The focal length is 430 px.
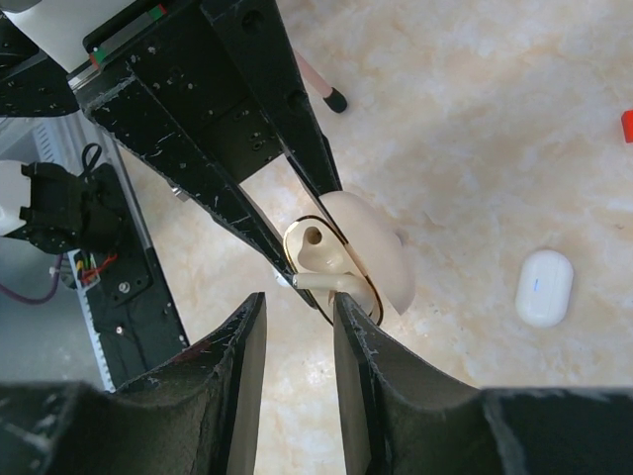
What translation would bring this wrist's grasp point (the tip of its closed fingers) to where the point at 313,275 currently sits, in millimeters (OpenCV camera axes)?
(4, -7, 16)

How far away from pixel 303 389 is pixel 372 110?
12.19 inches

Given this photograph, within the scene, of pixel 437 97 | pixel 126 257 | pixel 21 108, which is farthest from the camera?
pixel 126 257

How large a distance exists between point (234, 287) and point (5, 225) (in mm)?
236

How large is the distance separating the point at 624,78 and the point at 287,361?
425 mm

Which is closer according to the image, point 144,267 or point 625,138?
point 625,138

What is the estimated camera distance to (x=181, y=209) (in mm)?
542

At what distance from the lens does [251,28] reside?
0.458 ft

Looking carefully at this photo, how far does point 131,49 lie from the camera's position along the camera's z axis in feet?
0.45

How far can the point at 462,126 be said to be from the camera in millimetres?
437

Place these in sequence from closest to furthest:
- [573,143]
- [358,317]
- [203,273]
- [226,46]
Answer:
[358,317], [226,46], [573,143], [203,273]

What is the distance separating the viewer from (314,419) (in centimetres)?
43.2

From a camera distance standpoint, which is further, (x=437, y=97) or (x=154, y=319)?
(x=154, y=319)

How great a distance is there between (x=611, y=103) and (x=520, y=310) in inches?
8.28

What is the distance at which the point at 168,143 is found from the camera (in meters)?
0.15

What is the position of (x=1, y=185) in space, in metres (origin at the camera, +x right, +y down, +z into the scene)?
(-0.304, -0.050, 0.405)

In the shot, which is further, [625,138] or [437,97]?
[437,97]

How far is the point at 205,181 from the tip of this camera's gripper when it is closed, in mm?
58

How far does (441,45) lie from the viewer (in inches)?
18.20

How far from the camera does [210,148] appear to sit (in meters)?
0.19

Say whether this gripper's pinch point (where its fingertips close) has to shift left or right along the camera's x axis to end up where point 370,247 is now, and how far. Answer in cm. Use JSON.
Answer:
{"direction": "right", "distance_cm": 2.5}

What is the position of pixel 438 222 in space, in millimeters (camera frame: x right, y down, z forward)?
(121, -15, 427)

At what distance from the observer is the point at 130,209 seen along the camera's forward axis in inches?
22.19

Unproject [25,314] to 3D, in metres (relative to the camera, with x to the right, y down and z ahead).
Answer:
(-0.415, 0.109, 0.598)

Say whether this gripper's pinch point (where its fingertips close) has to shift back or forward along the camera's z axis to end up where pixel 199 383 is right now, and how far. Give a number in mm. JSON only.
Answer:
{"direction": "back", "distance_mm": 77}

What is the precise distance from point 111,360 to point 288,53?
1.638 feet

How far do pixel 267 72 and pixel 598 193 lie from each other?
35.7 centimetres
